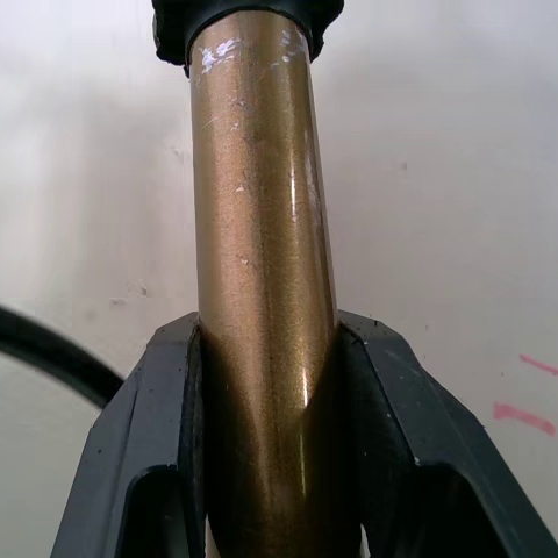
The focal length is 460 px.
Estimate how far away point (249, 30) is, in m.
0.09
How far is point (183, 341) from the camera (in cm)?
8.0
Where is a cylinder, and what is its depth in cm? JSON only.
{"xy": [276, 496], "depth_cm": 7.1}
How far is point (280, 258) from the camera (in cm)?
8.2
